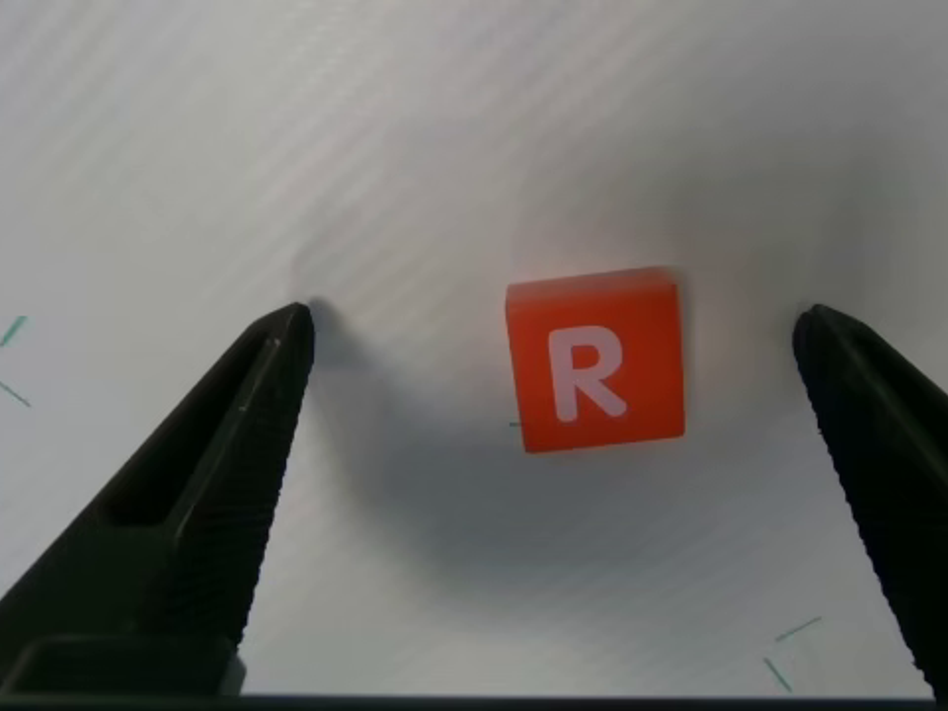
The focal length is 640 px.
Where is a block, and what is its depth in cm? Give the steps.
Pixel: (595, 322)
Edges: (514, 369), (682, 350)
Apparent size = √((682 − 514)² + (369 − 350)²) = 169 px
Physical size ≈ 2.9 cm
Distance from the camera = focal length × physical size ÷ apparent size = 640 × 2.9 ÷ 169 = 11.0 cm
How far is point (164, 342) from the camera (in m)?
0.130
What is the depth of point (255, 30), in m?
0.109
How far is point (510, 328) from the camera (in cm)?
11.0
